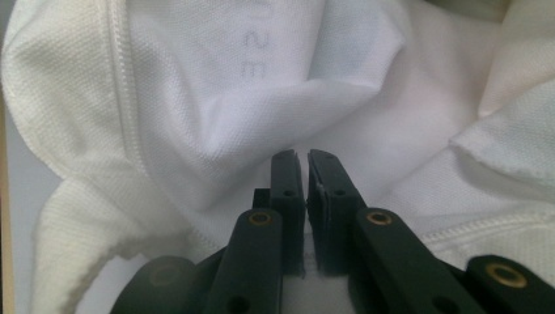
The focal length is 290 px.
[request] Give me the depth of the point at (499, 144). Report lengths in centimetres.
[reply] 10 centimetres
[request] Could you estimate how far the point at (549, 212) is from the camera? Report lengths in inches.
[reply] 4 inches
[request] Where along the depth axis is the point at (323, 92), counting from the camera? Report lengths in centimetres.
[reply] 9 centimetres
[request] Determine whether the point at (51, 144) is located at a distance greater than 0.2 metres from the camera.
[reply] no
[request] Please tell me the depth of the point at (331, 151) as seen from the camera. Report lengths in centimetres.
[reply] 12 centimetres
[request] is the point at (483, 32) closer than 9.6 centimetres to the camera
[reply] no
